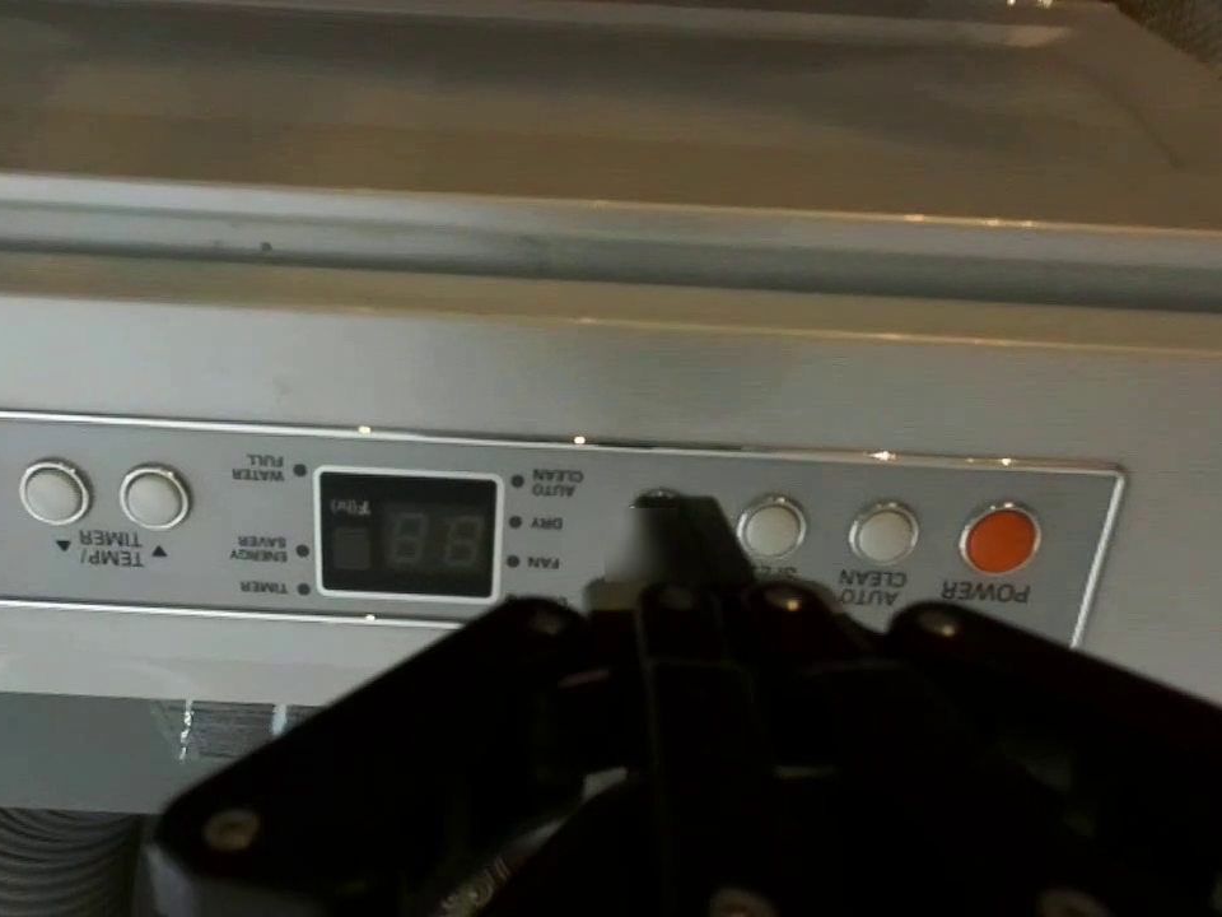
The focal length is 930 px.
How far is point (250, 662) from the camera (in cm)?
22.7
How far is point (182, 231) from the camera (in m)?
0.20
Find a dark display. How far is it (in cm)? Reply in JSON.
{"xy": [406, 534], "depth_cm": 21.4}
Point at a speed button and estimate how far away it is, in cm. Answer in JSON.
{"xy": [774, 526], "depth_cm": 21.3}
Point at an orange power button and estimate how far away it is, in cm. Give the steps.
Position in the image: (1001, 540)
Edges: (973, 568), (1027, 513)
Size in the image = sqrt((1027 - 973)^2 + (568 - 513)^2) = 77 px
Actual size ≈ 1.7 cm
Distance from the camera = focal length * actual size / size in the image = 930 * 1.7 / 77 = 20.5 cm
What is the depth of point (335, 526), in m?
0.21
